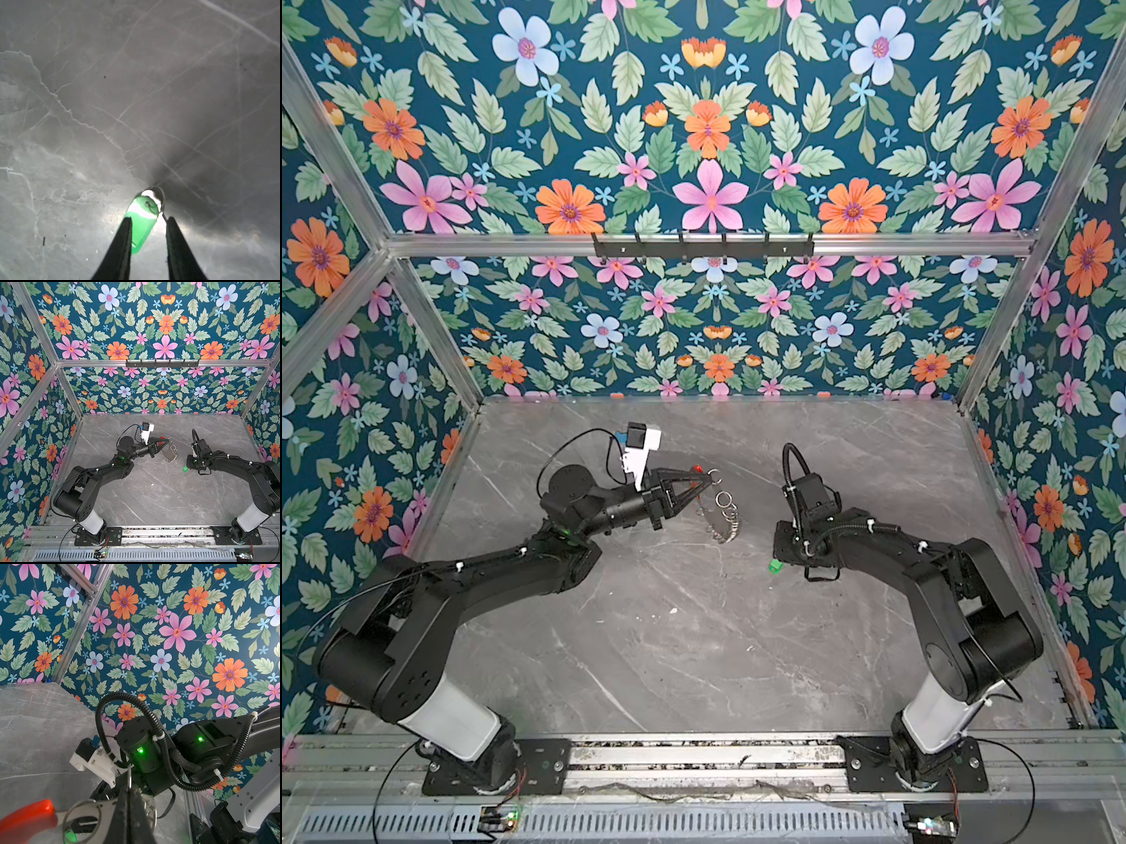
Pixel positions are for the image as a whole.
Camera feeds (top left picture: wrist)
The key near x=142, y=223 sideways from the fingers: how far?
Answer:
0.003 m to the left
